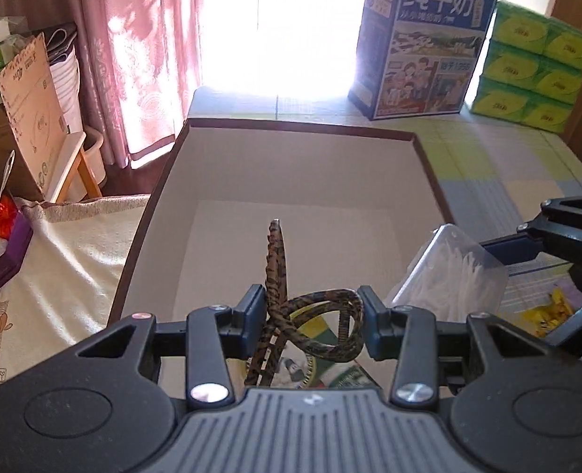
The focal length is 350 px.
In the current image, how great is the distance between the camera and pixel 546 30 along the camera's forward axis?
18.08 inches

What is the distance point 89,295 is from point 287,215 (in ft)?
1.553

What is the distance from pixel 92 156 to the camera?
128.8 cm

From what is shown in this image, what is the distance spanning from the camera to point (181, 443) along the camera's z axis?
5.0 centimetres

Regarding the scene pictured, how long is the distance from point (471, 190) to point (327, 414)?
49.6 centimetres

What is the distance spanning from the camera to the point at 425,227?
1.028ft

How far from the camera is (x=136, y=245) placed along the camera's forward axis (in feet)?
0.772

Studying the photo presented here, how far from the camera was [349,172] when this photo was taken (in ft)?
1.253

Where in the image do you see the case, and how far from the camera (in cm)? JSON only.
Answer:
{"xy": [452, 279], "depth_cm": 17.3}

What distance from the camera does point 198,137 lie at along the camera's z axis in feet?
1.135

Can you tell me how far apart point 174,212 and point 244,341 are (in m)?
0.240

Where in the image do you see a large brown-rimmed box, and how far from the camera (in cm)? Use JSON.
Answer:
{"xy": [301, 129], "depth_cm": 34.3}

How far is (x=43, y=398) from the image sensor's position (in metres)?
0.053

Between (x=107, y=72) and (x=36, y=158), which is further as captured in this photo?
(x=107, y=72)

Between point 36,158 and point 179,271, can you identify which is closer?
point 179,271

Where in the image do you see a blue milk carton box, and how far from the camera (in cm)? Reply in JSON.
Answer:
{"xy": [423, 49], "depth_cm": 47.7}

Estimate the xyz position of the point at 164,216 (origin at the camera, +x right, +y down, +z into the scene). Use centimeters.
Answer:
(-10.8, -1.6, 28.8)

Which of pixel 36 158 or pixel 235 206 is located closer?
pixel 235 206

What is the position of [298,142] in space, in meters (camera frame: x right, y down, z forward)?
(0.007, -0.097, 0.353)

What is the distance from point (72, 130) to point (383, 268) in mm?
1335
